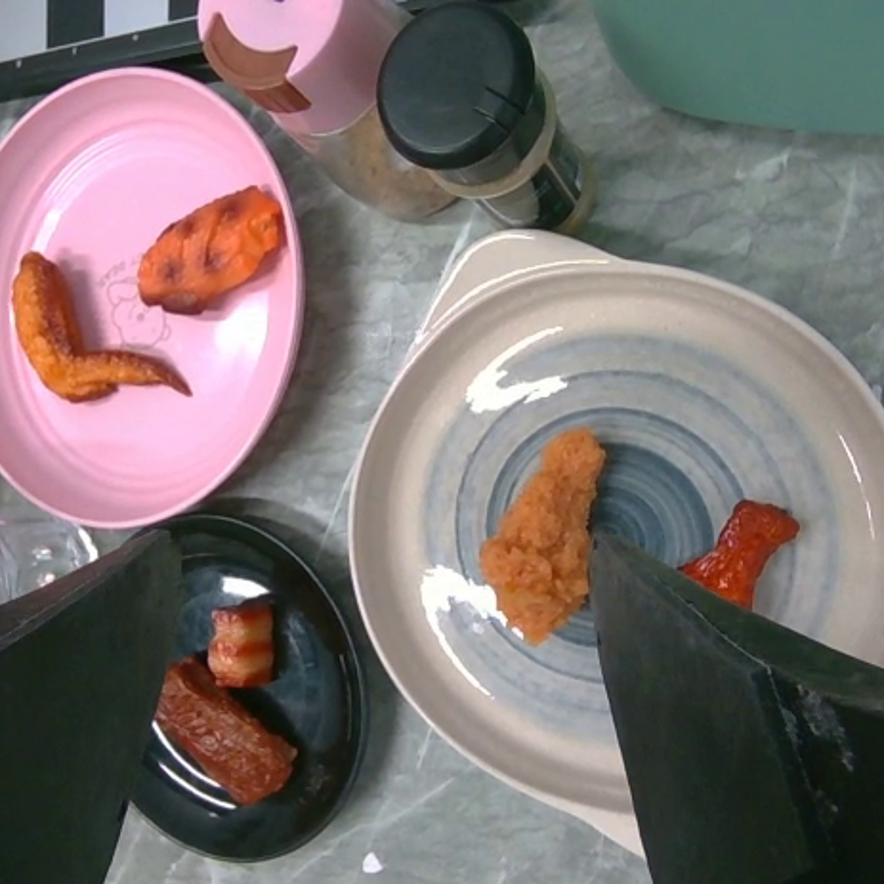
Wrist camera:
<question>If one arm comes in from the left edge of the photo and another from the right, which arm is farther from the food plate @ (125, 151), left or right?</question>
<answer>right</answer>
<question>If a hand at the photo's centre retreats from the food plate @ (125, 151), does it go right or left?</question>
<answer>right</answer>
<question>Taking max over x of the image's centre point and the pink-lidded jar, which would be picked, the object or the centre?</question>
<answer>the centre</answer>
